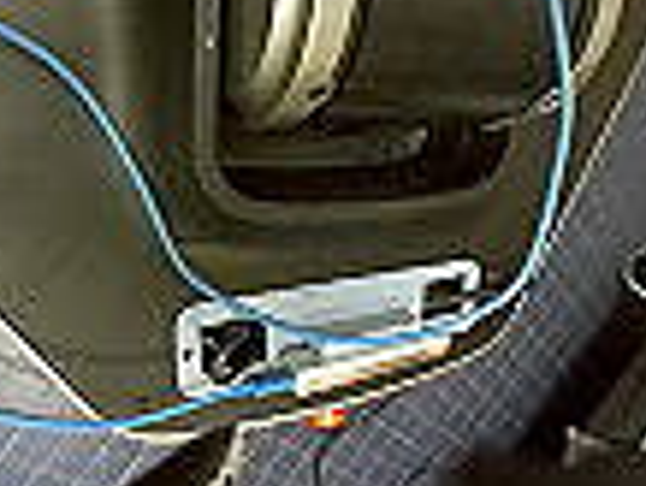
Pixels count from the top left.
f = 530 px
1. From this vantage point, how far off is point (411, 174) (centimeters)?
Roughly 34.5 centimeters.
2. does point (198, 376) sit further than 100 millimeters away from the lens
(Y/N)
Y.
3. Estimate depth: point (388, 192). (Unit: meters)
Roughly 0.308 meters.
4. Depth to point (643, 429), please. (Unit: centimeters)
Roughly 94.6 centimeters.
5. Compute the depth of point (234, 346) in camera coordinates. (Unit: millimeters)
Roughly 273 millimeters.
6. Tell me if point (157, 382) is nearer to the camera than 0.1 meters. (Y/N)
N.
